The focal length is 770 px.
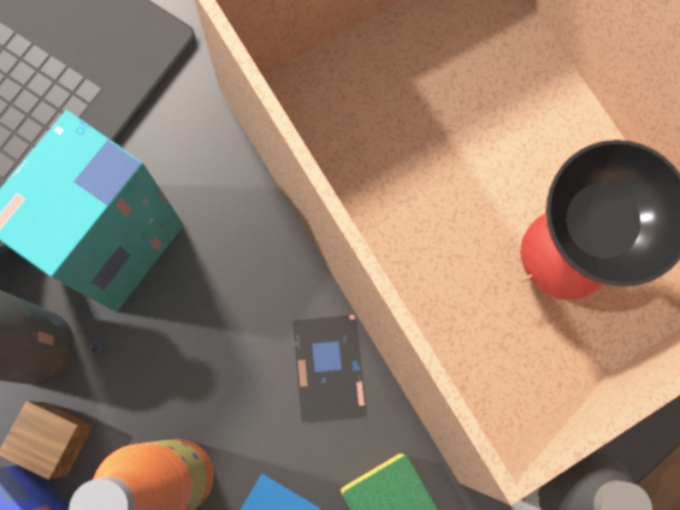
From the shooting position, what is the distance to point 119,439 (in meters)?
0.630

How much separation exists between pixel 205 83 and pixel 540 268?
0.337m

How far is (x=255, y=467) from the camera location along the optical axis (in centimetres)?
62.9

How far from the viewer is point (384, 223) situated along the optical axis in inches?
26.49

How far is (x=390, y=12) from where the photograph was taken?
28.15 inches

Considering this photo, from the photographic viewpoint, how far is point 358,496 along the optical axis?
1.953ft

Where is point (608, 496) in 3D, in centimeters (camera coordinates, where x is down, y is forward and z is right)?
(14.1, 45.0, 15.7)

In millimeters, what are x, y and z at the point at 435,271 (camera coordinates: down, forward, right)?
(14, 665, 82)

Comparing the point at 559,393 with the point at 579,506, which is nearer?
the point at 579,506

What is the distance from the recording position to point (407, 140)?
689mm

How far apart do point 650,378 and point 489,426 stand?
0.152 meters

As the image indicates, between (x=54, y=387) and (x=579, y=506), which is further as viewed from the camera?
(x=54, y=387)

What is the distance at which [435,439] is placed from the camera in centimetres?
62.6

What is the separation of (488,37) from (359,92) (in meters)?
0.131

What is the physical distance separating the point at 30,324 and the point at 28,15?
307 mm

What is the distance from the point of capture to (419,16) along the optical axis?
0.715 meters
